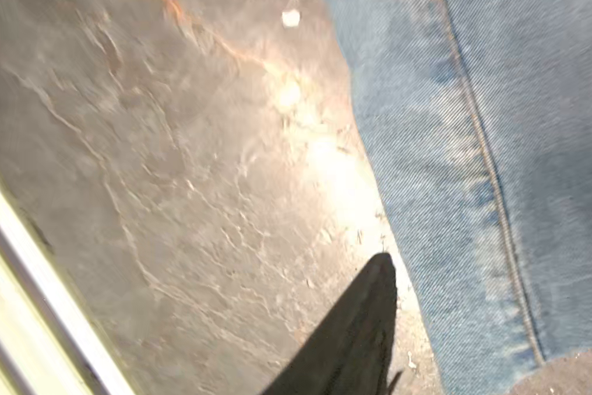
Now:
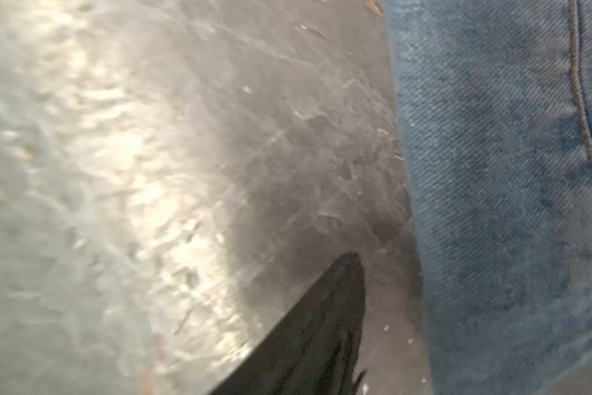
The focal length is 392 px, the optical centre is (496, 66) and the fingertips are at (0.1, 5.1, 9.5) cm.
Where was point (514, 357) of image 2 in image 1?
[464, 352]
